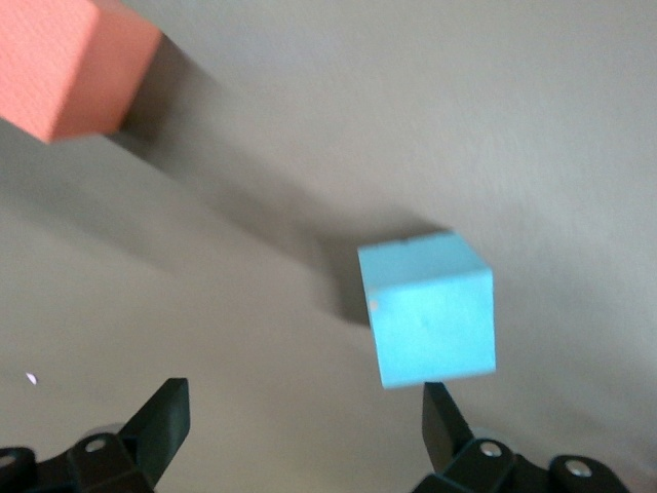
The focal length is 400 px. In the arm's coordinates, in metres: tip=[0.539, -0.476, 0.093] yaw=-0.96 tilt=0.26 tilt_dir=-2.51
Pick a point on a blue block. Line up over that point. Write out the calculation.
Blue block: at (431, 309)
Where the gripper would land: (314, 294)
Offset right in the image ≈ 0.058 m
Offset up in the image ≈ 0.023 m (measured in the arm's xy plane; from this camera angle, the point appears below the landing spot)
Image right, in the arm's axes = (cos(yaw), sin(yaw)) = (cos(-0.96), sin(-0.96)) = (0.574, -0.819)
Image up, in the arm's axes = (-sin(yaw), cos(yaw)) = (0.819, 0.574)
Move = offset right × image right + offset up × image up = 0.058 × (0.574, -0.819) + 0.023 × (0.819, 0.574) = (0.052, -0.034) m
New position = tip + move = (0.539, -0.476) + (0.052, -0.034) = (0.591, -0.510) m
Distance to move = √(0.052² + (-0.034)²) = 0.062 m
Lined up before the move (within 0.02 m)? 0.062 ≥ 0.02, so no
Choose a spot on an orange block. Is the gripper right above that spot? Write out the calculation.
Orange block: at (67, 62)
Where the gripper would land: (314, 294)
Offset right in the image ≈ -0.088 m
Offset up in the image ≈ 0.132 m
Image right, in the arm's axes = (cos(yaw), sin(yaw)) = (cos(-0.96), sin(-0.96)) = (0.574, -0.819)
Image up, in the arm's axes = (-sin(yaw), cos(yaw)) = (0.819, 0.574)
Move = offset right × image right + offset up × image up = -0.088 × (0.574, -0.819) + 0.132 × (0.819, 0.574) = (0.058, 0.148) m
New position = tip + move = (0.539, -0.476) + (0.058, 0.148) = (0.597, -0.328) m
Distance to move = √(0.058² + 0.148²) = 0.159 m
Lined up (within 0.02 m)? 0.159 ≥ 0.02, so no
